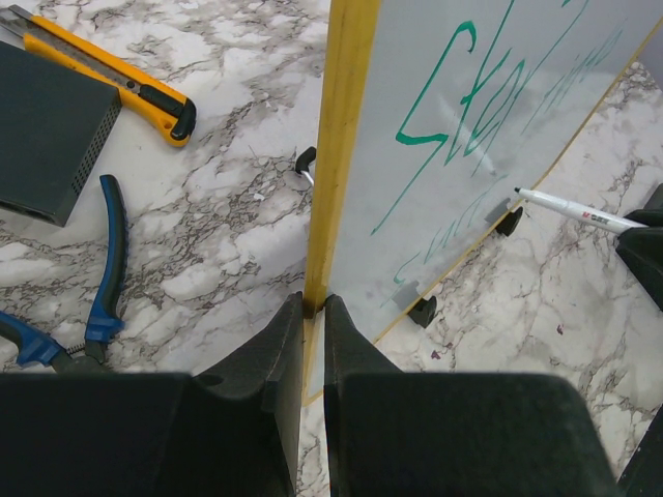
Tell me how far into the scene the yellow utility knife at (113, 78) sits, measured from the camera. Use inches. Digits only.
11.3

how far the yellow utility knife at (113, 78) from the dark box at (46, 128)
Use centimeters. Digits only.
6.2

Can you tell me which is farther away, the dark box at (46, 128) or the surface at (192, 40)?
surface at (192, 40)

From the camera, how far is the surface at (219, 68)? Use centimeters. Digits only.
33.7

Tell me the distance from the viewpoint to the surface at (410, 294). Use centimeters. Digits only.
27.6

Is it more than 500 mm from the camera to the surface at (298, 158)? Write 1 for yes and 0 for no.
0

